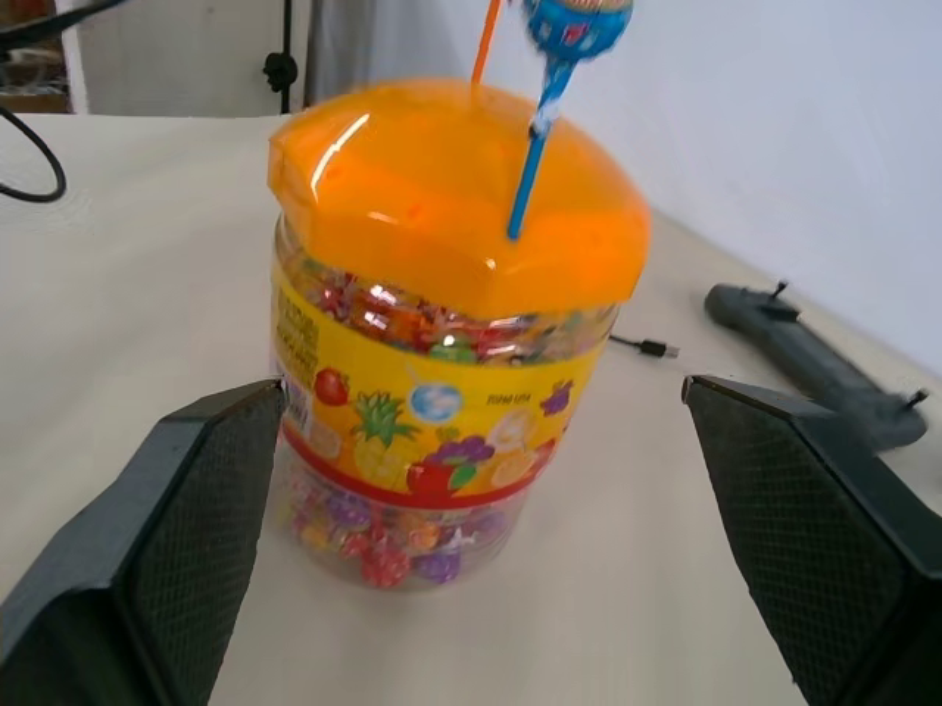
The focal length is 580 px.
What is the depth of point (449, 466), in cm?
19.8
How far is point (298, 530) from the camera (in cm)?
25.1
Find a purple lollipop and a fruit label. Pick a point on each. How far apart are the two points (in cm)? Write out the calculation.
Purple lollipop: pixel (436, 567), depth ≈ 24.5 cm
Fruit label: pixel (409, 430), depth ≈ 18.7 cm
Offset across the image ≈ 6.6 cm
Depth offset = 24.5 − 18.7 = 5.8 cm
Total distance = √(offset across the image² + depth offset²) = √(6.6² + 5.8²) = 8.8 cm
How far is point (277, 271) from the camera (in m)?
0.192
